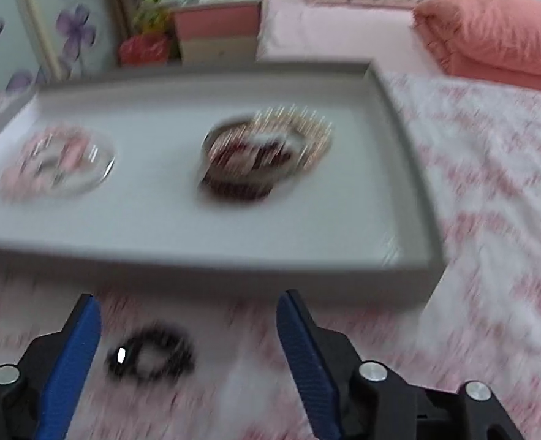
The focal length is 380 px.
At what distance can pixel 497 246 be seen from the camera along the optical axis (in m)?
0.195

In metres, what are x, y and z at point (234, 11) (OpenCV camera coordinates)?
(-0.135, -1.022, 1.656)

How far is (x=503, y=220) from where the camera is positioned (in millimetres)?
208

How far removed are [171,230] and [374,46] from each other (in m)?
1.173

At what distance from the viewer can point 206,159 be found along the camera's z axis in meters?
0.237

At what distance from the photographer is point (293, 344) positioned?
10.1 cm

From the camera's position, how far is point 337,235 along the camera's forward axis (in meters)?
0.205

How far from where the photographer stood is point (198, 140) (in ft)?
0.888

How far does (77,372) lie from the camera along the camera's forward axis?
0.269ft

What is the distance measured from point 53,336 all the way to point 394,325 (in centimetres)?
14.3

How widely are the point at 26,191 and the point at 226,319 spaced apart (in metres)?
0.178

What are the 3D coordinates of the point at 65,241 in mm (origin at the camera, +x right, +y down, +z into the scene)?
(-124, 14, 206)

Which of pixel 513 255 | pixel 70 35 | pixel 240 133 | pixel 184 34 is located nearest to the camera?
pixel 513 255

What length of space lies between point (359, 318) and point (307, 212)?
7.2cm

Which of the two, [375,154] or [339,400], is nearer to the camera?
[339,400]

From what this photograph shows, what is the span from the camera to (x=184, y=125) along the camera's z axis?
0.934ft

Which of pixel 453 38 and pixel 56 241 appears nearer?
pixel 56 241

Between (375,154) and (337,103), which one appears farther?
(337,103)

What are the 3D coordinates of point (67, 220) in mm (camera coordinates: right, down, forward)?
(-130, 1, 219)

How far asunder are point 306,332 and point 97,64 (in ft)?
6.815

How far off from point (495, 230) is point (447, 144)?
87 millimetres

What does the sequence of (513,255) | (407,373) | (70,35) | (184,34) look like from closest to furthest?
(407,373) → (513,255) → (70,35) → (184,34)

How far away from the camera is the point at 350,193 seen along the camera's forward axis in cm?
22.7
